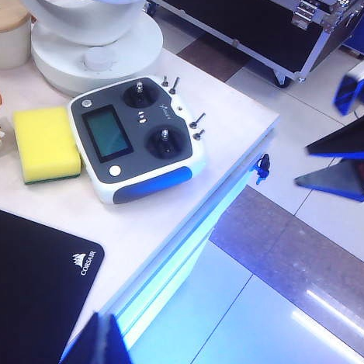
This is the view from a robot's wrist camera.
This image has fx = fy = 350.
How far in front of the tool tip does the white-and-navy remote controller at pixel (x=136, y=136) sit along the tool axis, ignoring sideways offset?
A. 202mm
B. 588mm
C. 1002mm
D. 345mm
D. 345mm

